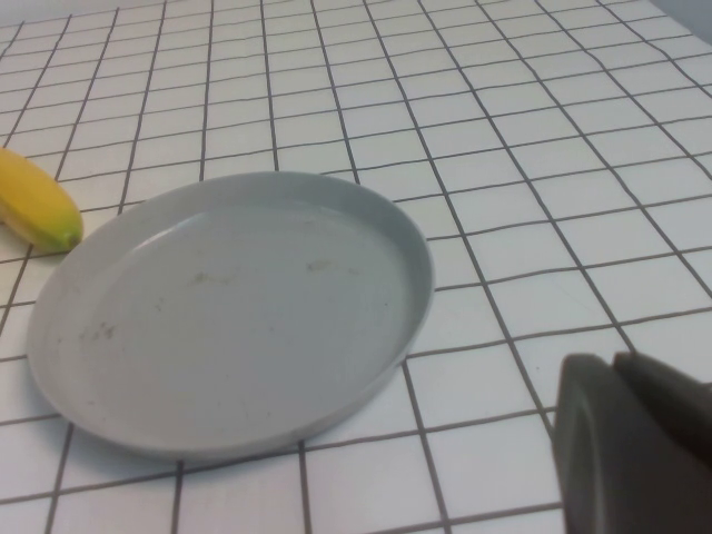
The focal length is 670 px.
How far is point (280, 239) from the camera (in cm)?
37.8
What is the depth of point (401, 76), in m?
0.53
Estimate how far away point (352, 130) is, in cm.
47.1
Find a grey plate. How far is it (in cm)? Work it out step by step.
Pixel: (224, 313)
Opposite edges: (27, 359), (432, 275)
Size in the image = sqrt((432 - 27)**2 + (359 - 275)**2) = 414 px
Actual size ~ 18.9 cm
Distance = focal length * actual size / size in the image = 670 * 18.9 / 414 = 30.6 cm
